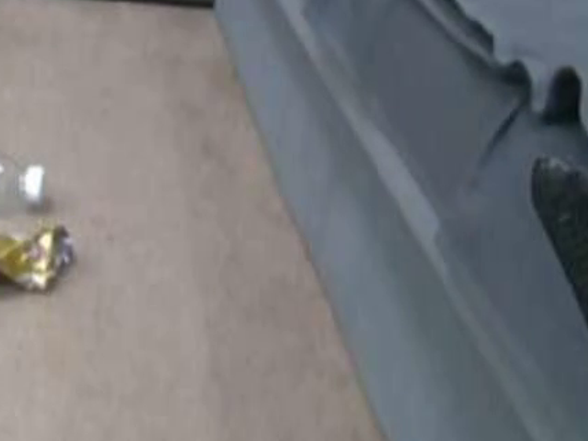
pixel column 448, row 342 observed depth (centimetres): 51.3
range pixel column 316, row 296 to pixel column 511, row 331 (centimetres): 36.6
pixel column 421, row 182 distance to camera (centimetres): 50.1
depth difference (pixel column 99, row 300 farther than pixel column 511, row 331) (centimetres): 25.9
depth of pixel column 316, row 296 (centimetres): 76.6
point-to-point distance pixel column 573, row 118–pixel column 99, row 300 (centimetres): 46.5
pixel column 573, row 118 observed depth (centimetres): 38.4
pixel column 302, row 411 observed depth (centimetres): 64.1
